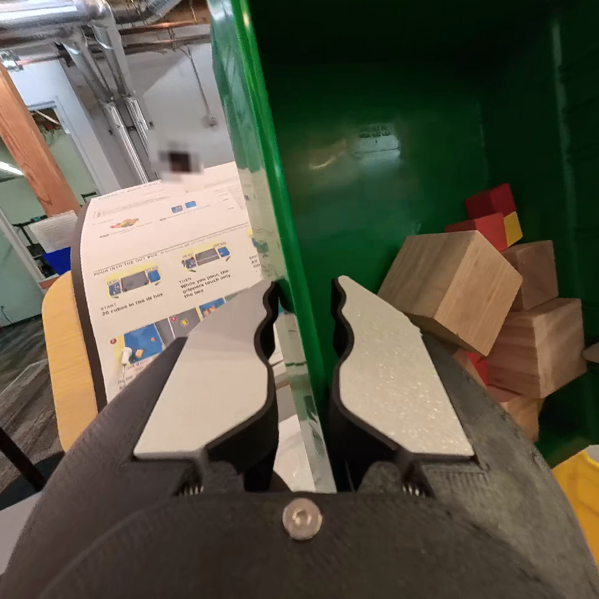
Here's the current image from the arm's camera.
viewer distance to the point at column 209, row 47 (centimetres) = 392.4
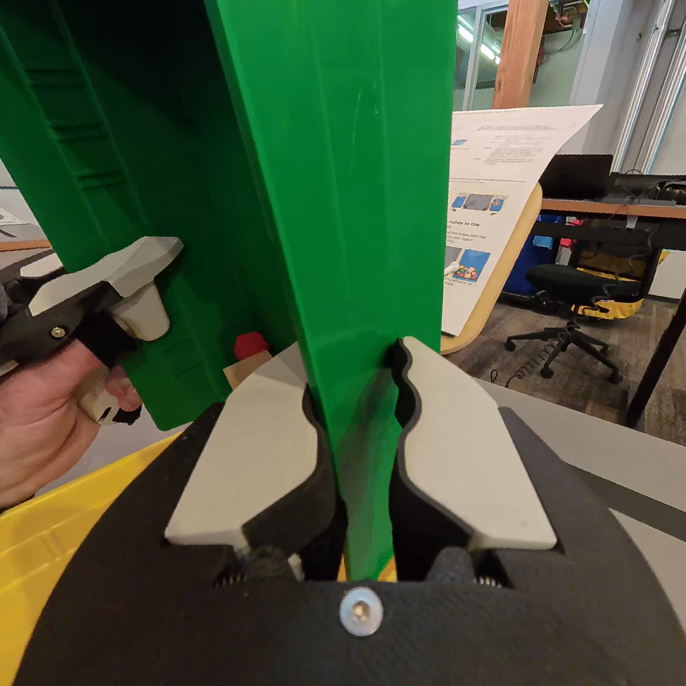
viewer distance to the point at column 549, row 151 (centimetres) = 40.7
